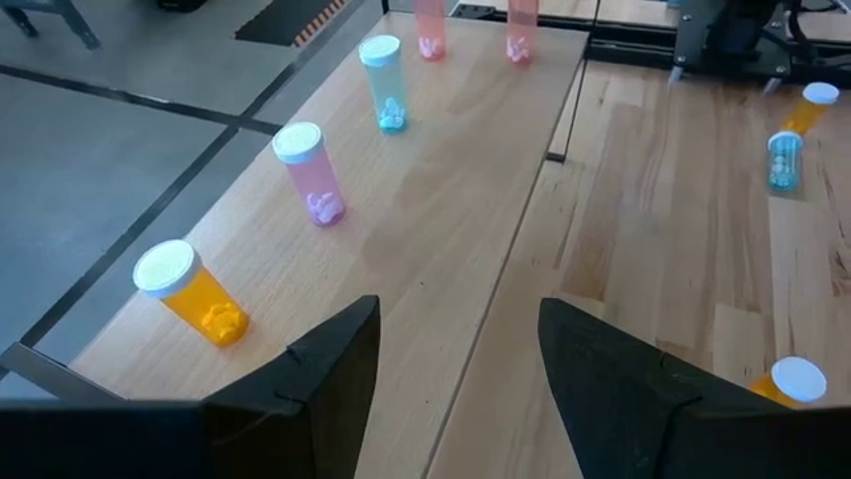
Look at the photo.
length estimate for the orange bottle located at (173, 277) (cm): 6
